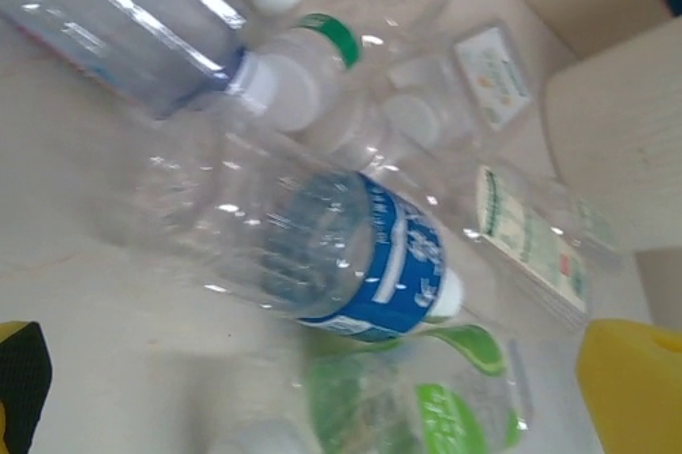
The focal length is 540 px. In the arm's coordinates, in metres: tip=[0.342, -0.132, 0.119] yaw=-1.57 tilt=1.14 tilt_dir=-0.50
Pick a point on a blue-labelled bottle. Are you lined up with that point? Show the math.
Blue-labelled bottle: at (363, 258)
Spot straight below the gripper: (56, 377)
Error right in the image ≈ 0.077 m
Error up in the image ≈ 0.040 m
Image right, in the arm's axes = (cos(yaw), sin(yaw)) = (cos(-1.57), sin(-1.57)) = (0.001, -1.000)
Image up, in the arm's axes = (-sin(yaw), cos(yaw)) = (1.000, 0.001)
Move = error right × image right + error up × image up = 0.077 × (0.001, -1.000) + 0.040 × (1.000, 0.001) = (0.040, -0.077) m
New position = tip + move = (0.342, -0.132) + (0.040, -0.077) = (0.382, -0.209) m
Length of the move = √(0.040² + (-0.077)²) = 0.087 m
Lined up (within 0.02 m)? 0.087 ≥ 0.02, so no
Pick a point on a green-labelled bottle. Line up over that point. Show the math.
Green-labelled bottle: at (431, 422)
Spot straight below the gripper: (56, 377)
Error right in the image ≈ 0.114 m
Error up in the image ≈ -0.012 m
Image right, in the arm's axes = (cos(yaw), sin(yaw)) = (cos(-1.57), sin(-1.57)) = (0.001, -1.000)
Image up, in the arm's axes = (-sin(yaw), cos(yaw)) = (1.000, 0.001)
Move = error right × image right + error up × image up = 0.114 × (0.001, -1.000) + (-0.012) × (1.000, 0.001) = (-0.012, -0.114) m
New position = tip + move = (0.342, -0.132) + (-0.012, -0.114) = (0.330, -0.246) m
Length of the move = √((-0.012)² + (-0.114)²) = 0.115 m
Lined up before the move (within 0.02 m)? 0.115 ≥ 0.02, so no
